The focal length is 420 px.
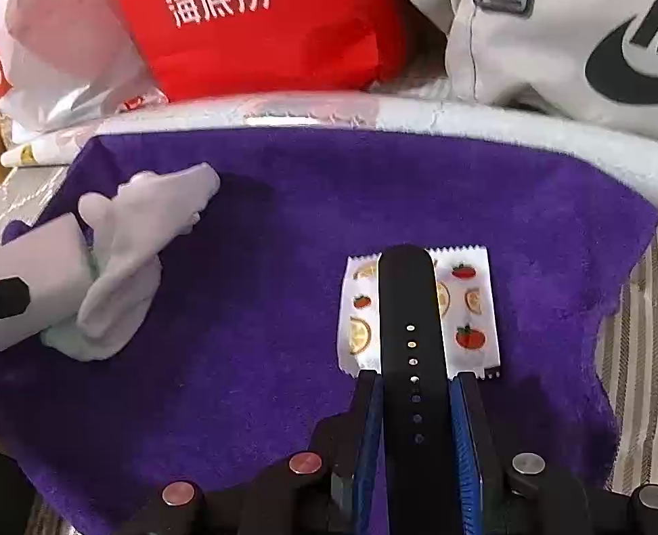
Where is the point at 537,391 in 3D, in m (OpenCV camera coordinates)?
(0.069, 0.042, 0.123)

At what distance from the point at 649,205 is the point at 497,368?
0.100 m

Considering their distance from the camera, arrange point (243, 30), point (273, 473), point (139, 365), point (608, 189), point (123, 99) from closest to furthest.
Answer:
1. point (273, 473)
2. point (608, 189)
3. point (139, 365)
4. point (243, 30)
5. point (123, 99)

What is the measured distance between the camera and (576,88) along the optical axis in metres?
0.171

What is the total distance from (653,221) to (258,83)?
278mm

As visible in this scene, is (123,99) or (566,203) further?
(123,99)

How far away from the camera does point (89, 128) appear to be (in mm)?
315

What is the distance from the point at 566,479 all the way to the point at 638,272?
0.144m

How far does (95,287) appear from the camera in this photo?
7.51 inches

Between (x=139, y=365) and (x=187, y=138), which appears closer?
(x=139, y=365)

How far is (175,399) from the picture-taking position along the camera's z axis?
18.0cm

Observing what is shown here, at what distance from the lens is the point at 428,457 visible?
10.6cm

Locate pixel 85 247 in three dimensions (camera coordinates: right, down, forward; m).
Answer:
(-0.139, -0.012, 0.207)

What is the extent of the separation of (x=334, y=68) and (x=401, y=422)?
9.32 inches

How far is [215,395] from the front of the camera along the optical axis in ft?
0.574

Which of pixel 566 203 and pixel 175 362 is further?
pixel 175 362

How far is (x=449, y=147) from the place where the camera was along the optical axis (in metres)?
0.182

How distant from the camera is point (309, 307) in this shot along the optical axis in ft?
0.619

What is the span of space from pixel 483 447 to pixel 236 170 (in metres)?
0.205

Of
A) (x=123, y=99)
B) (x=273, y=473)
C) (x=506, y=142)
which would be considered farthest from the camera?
(x=123, y=99)

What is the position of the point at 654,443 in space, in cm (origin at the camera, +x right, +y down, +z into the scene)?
(12.5, 7.1, 11.6)

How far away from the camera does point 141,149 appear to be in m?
0.264
